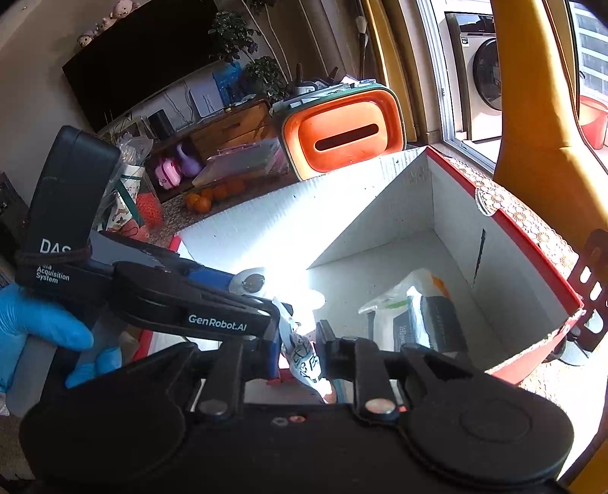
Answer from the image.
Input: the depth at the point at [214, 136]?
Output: 155.5 centimeters
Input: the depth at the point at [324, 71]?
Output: 140.4 centimeters
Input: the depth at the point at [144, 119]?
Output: 165.2 centimeters
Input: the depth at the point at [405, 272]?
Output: 27.7 centimeters
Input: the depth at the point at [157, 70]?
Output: 138.0 centimeters
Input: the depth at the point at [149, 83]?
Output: 142.4 centimeters
